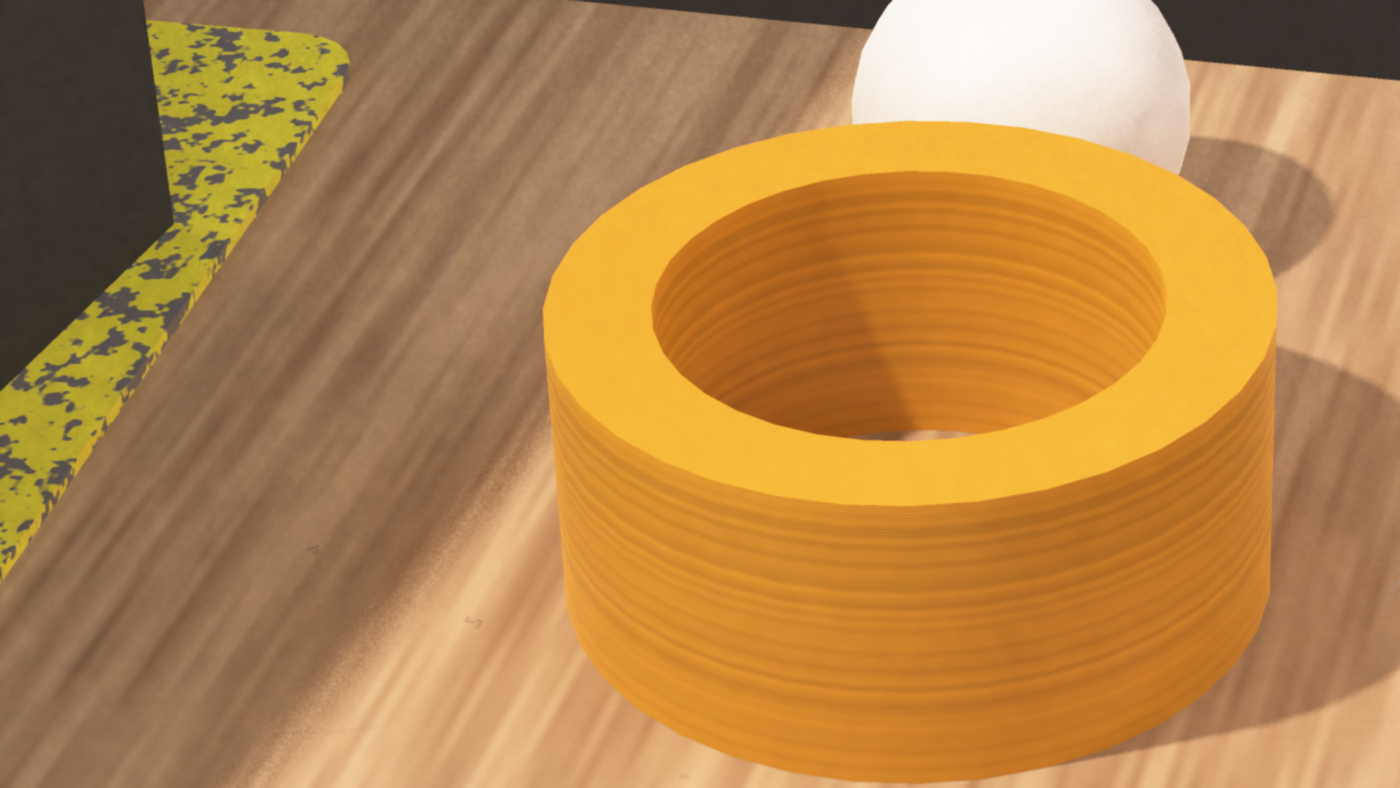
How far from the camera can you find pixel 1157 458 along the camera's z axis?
0.585 m

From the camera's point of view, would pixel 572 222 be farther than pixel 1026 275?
Yes

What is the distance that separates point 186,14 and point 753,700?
0.873 feet

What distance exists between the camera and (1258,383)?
0.603 metres

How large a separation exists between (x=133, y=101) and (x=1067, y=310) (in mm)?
172

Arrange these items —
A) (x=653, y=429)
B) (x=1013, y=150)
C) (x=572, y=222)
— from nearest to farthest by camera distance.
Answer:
(x=653, y=429)
(x=1013, y=150)
(x=572, y=222)

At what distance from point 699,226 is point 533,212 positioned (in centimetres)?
10.6

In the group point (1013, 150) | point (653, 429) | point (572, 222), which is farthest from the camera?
point (572, 222)

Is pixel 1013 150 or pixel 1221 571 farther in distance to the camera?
pixel 1013 150

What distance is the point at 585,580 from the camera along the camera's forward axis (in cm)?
62.3

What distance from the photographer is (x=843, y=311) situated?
666mm

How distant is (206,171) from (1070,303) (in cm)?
18.1

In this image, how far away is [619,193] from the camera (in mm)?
749

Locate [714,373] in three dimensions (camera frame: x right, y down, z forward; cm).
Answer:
(0.2, -0.3, 65.6)

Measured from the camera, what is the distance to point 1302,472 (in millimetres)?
663

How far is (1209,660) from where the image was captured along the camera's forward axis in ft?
2.016

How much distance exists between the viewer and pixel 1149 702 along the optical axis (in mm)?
607

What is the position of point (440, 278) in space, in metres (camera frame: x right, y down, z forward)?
(-0.045, -0.020, 0.727)

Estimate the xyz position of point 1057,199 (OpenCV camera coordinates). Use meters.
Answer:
(0.055, -0.030, 0.646)

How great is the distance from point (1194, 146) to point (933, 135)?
0.103 m

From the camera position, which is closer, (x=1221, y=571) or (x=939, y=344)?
(x=1221, y=571)

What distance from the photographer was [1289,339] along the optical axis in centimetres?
69.6

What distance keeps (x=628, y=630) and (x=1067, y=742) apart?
0.215ft
